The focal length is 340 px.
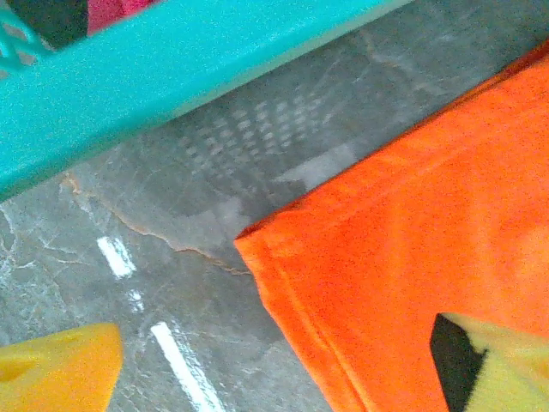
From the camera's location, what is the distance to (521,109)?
0.14 metres

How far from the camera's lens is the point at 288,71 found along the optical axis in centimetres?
14.7

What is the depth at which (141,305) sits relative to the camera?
14.8 cm

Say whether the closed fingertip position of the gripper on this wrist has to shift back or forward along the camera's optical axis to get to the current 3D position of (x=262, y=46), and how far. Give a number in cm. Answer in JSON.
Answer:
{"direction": "back", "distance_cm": 5.3}

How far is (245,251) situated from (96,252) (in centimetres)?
6.7

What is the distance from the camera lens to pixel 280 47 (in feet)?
0.14

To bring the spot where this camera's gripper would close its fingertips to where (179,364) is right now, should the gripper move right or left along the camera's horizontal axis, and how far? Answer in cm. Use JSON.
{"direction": "left", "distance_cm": 4.1}

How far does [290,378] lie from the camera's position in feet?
0.48

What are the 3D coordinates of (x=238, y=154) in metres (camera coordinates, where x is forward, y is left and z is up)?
(0.147, 0.014, 0.023)

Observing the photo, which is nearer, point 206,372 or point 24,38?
point 24,38

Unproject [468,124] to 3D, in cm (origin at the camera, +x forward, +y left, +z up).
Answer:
(14.3, -8.5, 3.5)

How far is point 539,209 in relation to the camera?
5.59 inches

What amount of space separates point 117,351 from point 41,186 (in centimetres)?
9.3

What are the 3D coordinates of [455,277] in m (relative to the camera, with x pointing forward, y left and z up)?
(0.145, -0.080, -0.031)

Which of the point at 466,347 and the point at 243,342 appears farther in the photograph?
the point at 243,342

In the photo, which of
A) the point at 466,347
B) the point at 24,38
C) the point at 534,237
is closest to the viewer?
the point at 466,347

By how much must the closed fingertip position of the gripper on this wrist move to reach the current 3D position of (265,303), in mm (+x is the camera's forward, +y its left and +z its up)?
(49, 3, -6)

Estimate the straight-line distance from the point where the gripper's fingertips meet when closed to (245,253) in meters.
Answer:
0.05

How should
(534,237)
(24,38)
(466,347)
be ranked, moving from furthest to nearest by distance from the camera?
(534,237) → (24,38) → (466,347)

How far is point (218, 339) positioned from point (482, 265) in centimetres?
11.9

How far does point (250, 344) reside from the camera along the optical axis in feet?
0.48

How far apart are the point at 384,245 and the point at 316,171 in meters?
0.04

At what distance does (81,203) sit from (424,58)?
6.44 inches

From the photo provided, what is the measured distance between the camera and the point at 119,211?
0.15 m

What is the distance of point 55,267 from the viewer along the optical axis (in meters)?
0.15

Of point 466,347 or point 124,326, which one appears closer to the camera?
point 466,347
